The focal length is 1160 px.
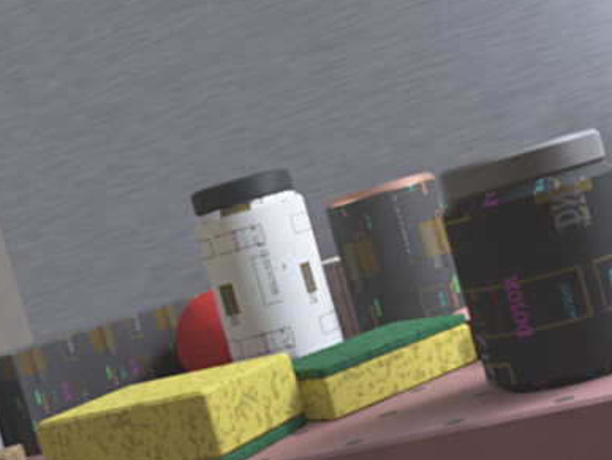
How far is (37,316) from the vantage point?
1378 mm

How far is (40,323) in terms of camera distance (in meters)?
1.38

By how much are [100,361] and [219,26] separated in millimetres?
532

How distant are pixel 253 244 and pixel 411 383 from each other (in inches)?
5.47

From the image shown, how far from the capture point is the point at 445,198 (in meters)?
0.53

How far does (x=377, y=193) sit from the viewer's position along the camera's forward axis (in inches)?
28.03

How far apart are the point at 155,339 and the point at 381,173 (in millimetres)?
414

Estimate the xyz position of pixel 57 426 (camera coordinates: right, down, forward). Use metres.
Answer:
(-0.124, 0.098, 0.584)

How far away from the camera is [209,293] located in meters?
0.83

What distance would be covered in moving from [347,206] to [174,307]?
0.21 m

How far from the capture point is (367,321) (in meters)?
0.73

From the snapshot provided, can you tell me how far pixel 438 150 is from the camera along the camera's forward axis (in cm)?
117.0

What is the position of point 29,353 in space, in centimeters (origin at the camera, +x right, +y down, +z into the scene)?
(-18.5, 8.2, 78.0)

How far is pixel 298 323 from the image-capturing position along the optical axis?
2.263 feet

